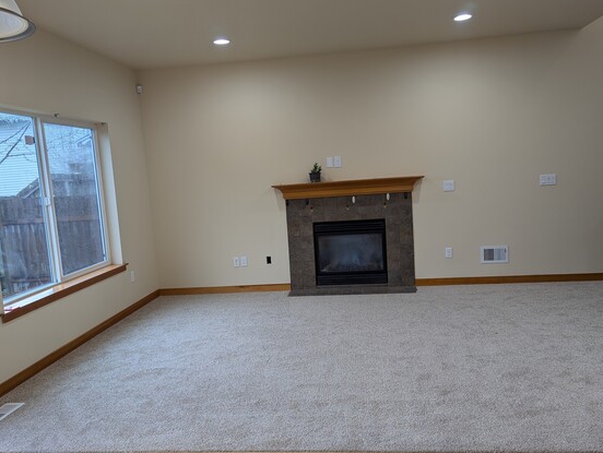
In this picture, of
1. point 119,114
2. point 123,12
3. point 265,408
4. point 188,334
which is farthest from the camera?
point 119,114

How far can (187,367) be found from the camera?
11.3 ft

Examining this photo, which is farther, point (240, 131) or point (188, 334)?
point (240, 131)

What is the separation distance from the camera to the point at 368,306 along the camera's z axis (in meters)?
4.71

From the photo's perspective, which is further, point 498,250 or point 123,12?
point 498,250

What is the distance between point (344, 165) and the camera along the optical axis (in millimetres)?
5294

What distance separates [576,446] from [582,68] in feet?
13.4

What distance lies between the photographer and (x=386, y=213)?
207 inches

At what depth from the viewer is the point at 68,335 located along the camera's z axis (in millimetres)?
3891

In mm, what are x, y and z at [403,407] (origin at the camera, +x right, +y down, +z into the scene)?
(563, 1000, 2659)

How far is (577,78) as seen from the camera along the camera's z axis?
492cm

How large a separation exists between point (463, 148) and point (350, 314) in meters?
2.18

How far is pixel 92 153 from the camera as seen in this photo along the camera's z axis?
4.68 meters

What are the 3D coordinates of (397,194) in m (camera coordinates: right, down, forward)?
(1.03, -0.34, 5.22)

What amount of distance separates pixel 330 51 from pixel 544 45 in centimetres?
217

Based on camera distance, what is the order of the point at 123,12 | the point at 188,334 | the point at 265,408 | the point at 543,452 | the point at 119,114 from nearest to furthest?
the point at 543,452
the point at 265,408
the point at 123,12
the point at 188,334
the point at 119,114

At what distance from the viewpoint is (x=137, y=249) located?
5.16 metres

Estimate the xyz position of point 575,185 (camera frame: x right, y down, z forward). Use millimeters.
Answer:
(2838, -430, 5019)

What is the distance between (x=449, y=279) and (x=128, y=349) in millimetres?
3352

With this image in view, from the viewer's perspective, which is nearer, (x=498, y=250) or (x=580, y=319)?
(x=580, y=319)

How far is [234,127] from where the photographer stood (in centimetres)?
538

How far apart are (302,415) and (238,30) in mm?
3143

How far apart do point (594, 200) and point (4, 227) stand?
538cm
